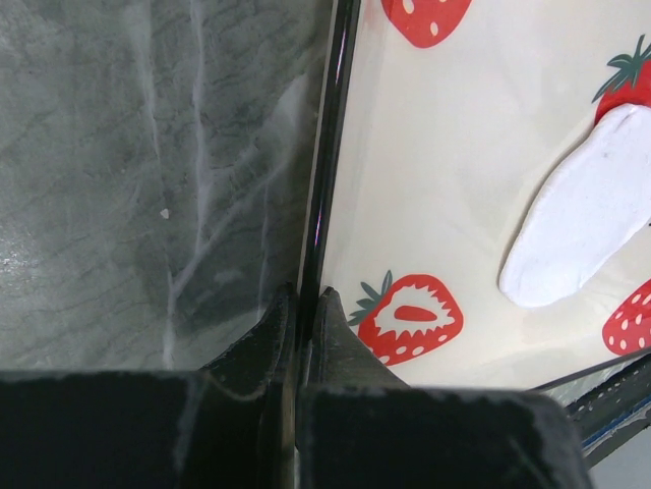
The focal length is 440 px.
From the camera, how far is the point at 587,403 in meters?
0.337

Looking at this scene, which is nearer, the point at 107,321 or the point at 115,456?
the point at 115,456

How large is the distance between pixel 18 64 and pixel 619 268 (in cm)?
28.4

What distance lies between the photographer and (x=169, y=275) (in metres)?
0.132

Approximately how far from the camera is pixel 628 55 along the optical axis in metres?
0.173

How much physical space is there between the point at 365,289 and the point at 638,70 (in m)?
0.145

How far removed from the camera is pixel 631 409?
0.387 m

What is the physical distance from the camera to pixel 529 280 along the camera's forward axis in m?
0.206

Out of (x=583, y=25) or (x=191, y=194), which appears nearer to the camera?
(x=191, y=194)

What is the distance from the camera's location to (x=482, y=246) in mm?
186

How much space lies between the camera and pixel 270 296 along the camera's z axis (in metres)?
0.153

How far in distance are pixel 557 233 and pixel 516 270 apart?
25mm

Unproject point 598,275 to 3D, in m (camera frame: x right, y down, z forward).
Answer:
(0.152, 0.017, 0.240)

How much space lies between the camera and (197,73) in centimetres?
11.1

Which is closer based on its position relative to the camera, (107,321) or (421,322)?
(107,321)

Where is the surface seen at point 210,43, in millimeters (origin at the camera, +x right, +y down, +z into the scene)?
(-29, -50, 109)

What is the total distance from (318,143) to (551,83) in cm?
9.6

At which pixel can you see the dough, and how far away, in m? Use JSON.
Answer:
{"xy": [592, 209], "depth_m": 0.200}
